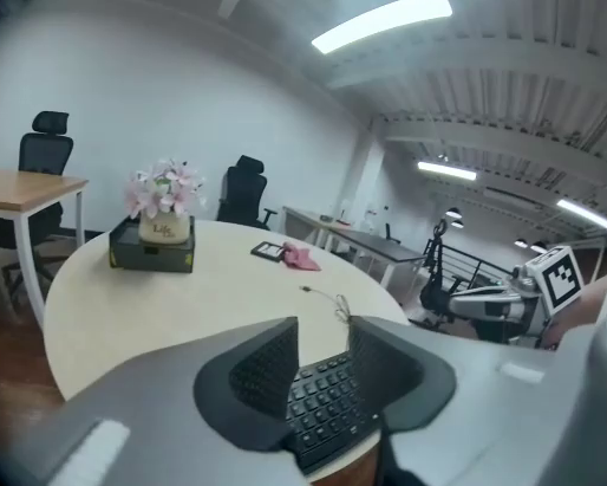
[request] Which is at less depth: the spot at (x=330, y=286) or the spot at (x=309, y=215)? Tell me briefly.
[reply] Looks like the spot at (x=330, y=286).
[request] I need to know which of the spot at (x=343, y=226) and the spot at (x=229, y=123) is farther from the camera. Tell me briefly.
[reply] Farther: the spot at (x=343, y=226)
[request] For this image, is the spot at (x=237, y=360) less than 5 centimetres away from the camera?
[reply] No
